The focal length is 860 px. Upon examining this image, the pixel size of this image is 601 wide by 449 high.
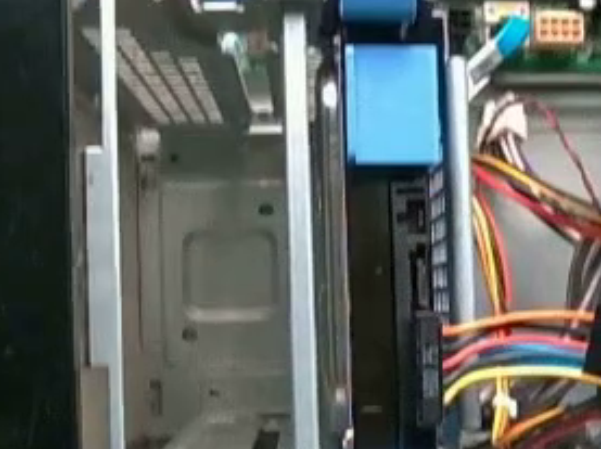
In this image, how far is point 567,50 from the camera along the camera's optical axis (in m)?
0.342

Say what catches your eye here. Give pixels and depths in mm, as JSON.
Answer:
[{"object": "disk", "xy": [395, 291], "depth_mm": 195}]

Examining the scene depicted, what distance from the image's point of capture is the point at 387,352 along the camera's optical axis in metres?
0.194

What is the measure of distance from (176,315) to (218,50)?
137 mm

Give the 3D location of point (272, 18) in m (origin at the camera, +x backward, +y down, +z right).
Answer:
(-0.208, -0.048, -0.006)

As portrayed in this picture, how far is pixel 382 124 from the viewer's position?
19.5cm

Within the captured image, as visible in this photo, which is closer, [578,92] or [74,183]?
[74,183]

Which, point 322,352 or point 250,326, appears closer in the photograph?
point 322,352

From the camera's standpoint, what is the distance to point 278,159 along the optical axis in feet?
1.153

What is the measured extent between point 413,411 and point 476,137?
0.602ft

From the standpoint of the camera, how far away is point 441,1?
13.44 inches

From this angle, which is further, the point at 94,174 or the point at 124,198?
the point at 124,198

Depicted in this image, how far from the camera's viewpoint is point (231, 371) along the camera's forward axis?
0.345m

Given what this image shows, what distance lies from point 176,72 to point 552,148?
16.5 cm

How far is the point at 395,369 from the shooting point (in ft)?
0.634

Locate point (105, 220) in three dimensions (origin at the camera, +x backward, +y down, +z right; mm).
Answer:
(-183, -1, -40)

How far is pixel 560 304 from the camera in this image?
1.143 feet

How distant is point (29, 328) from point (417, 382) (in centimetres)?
8.1
